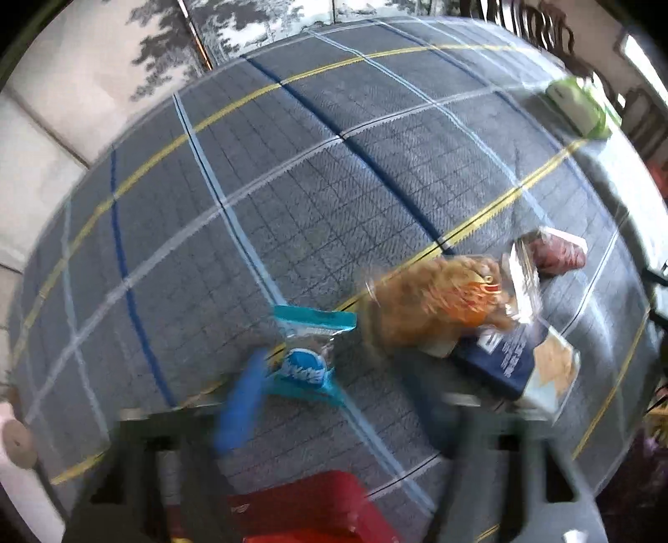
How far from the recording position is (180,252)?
0.162 metres

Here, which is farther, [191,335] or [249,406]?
[191,335]

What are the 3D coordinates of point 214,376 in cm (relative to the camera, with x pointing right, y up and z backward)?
(-7.5, -5.9, -14.2)

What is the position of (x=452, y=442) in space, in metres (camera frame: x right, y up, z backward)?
(0.036, -0.048, -0.061)

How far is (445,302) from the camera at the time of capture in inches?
4.50

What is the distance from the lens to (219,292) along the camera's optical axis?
0.505 feet

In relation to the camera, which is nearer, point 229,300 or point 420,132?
point 229,300

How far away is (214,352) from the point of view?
0.146 meters

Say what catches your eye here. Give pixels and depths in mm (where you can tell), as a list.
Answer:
- pink-red packet [555,255]
- checked tablecloth [292,188]: 168 mm
- small teal snack packet [309,364]: 117 mm
- dark blue cracker pack [514,364]: 118 mm

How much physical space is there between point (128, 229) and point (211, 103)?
0.509ft

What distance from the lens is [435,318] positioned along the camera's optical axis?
0.379ft

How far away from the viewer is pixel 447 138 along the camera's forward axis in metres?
0.173

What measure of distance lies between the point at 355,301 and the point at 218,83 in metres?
0.292

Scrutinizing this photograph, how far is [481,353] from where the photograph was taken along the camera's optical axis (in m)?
0.121

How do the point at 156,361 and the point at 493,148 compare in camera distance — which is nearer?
the point at 156,361

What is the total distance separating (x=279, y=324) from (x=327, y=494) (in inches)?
4.02

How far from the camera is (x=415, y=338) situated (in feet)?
0.407

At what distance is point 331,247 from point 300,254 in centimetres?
1.9
